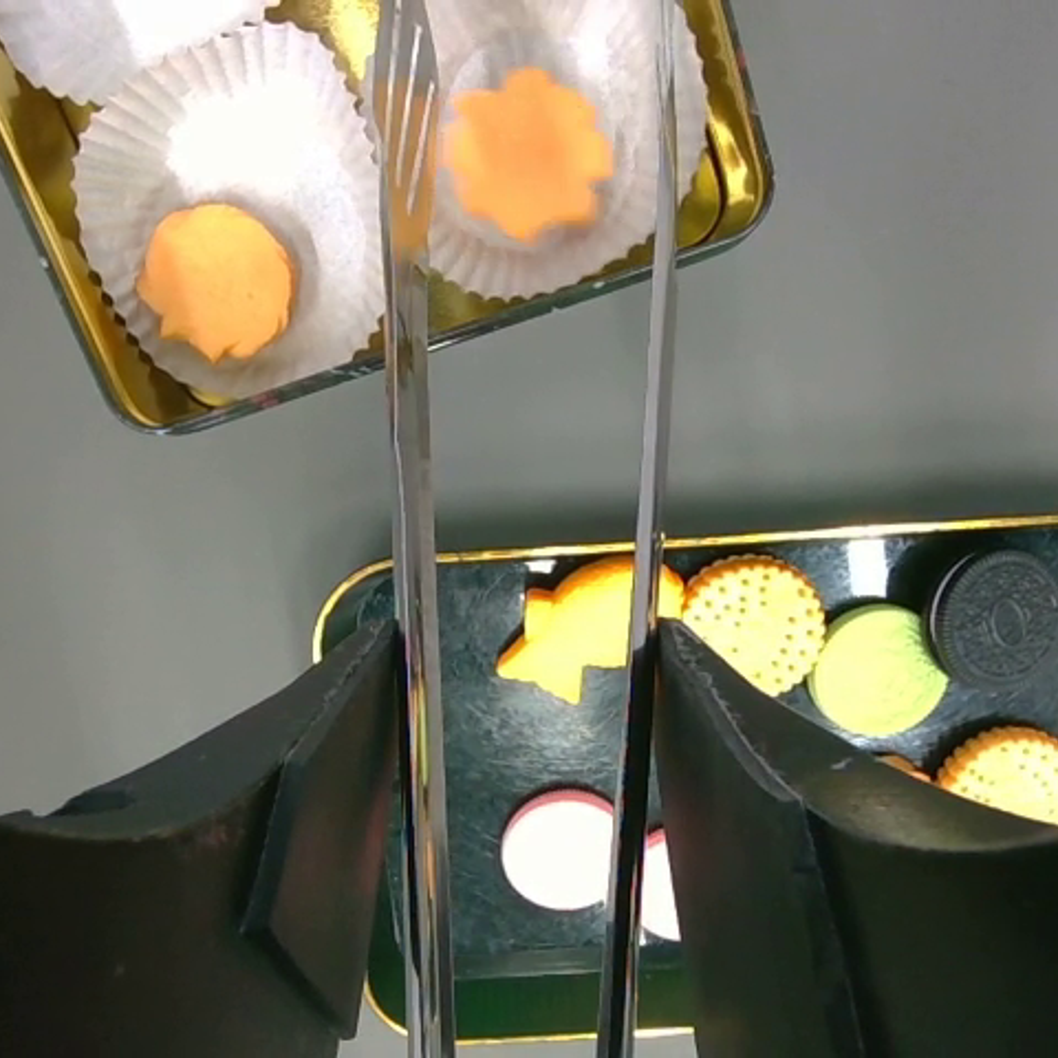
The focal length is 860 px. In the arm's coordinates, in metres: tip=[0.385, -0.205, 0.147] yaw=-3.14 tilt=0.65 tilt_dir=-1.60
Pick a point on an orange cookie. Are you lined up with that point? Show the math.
Orange cookie: pixel (1015, 770)
Where the gripper would land if it went straight down: (517, 503)
Offset right in the picture: about 0.166 m
Offset up in the picture: about -0.089 m
Picture right, in the arm's axes = (cos(yaw), sin(yaw)) = (cos(-3.14), sin(-3.14)) = (-1.000, -0.002)
Picture up, in the arm's axes = (-sin(yaw), cos(yaw)) = (0.002, -1.000)
Move = offset right * picture right + offset up * picture up = 0.166 * (-1.000, -0.002) + (-0.089) * (0.002, -1.000) = (-0.166, 0.089) m
Target = tip + move = (0.385, -0.205) + (-0.166, 0.089) = (0.219, -0.116) m
Distance to move = sqrt((-0.166)^2 + 0.089^2) = 0.188 m
Lined up (within 0.02 m)? 0.188 >= 0.02, so no
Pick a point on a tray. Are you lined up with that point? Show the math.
Tray: pixel (29, 126)
Where the gripper would land if it went straight down: (517, 503)
Offset right in the picture: about -0.118 m
Offset up in the picture: about 0.103 m
Picture right, in the arm's axes = (cos(yaw), sin(yaw)) = (cos(-3.14), sin(-3.14)) = (-1.000, -0.002)
Picture up, in the arm's axes = (-sin(yaw), cos(yaw)) = (0.002, -1.000)
Move = offset right * picture right + offset up * picture up = -0.118 * (-1.000, -0.002) + 0.103 * (0.002, -1.000) = (0.118, -0.103) m
Target = tip + move = (0.385, -0.205) + (0.118, -0.103) = (0.503, -0.308) m
Distance to move = sqrt(0.118^2 + (-0.103)^2) = 0.157 m
Lined up (within 0.02 m)? 0.157 >= 0.02, so no
